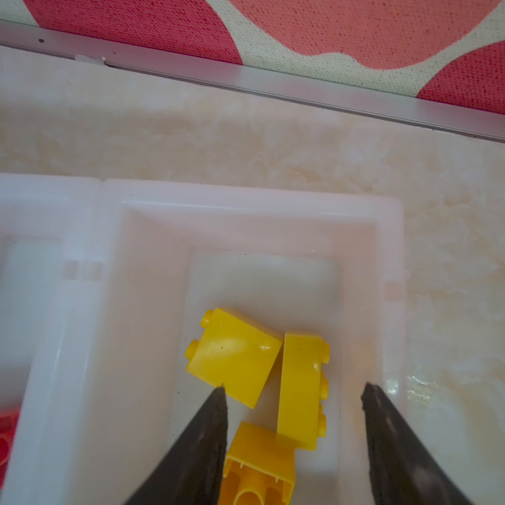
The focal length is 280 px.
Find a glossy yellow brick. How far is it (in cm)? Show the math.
Position in the image: (233, 354)
Edges: (200, 337), (269, 373)
Size in pixels = √((269 − 200)² + (373 − 337)²) = 78 px
Actual size ≈ 3.8 cm
Distance from the camera = focal length × actual size / size in pixels = 280 × 3.8 / 78 = 13.6 cm
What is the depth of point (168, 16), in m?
0.211
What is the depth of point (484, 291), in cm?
18.2
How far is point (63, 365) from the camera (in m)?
0.098
